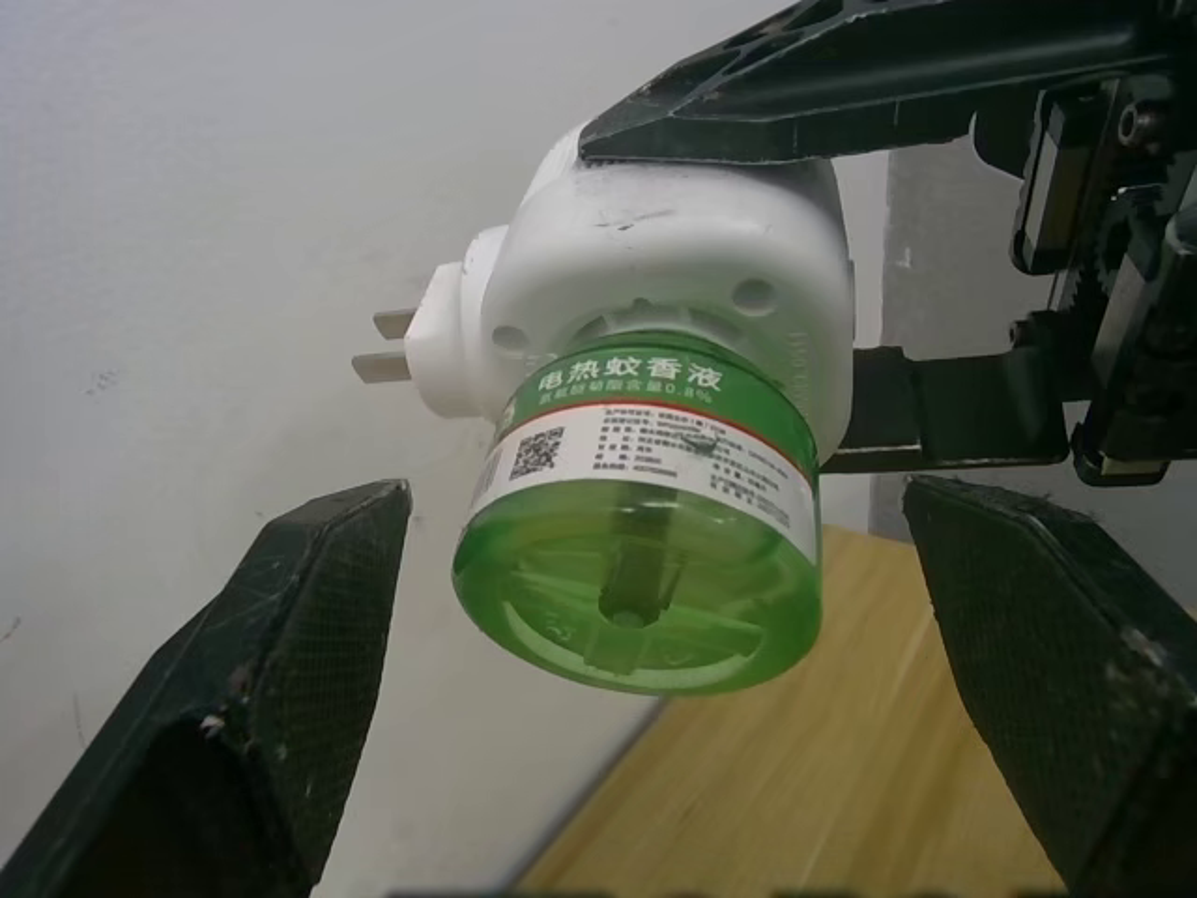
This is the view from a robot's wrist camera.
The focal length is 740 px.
<question>Give your best guess for how wide the translucent green plastic liquid bottle is.
(1) 1.6 in
(2) 2.3 in</question>
<answer>(1)</answer>
<question>So how far away from us is the translucent green plastic liquid bottle in this picture?
(1) 1.4 in
(2) 3.1 in</question>
<answer>(2)</answer>
